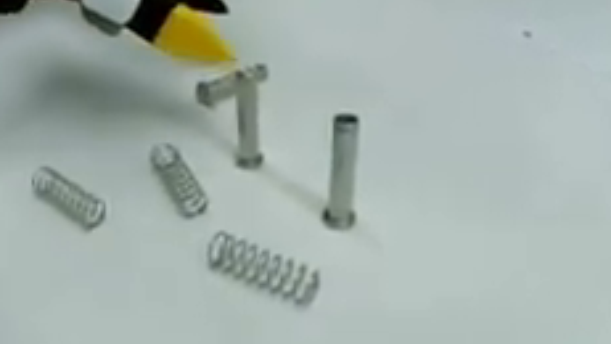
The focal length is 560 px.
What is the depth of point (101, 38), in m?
0.51
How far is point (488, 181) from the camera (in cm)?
29.8
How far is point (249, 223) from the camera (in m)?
0.28
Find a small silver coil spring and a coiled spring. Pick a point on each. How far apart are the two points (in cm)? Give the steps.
Small silver coil spring: pixel (234, 258), depth ≈ 25.8 cm
Coiled spring: pixel (51, 186), depth ≈ 30.6 cm
Offset across the image ≈ 10.9 cm
Depth offset = 30.6 − 25.8 = 4.8 cm
Total distance = √(offset across the image² + depth offset²) = √(10.9² + 4.8²) = 11.9 cm
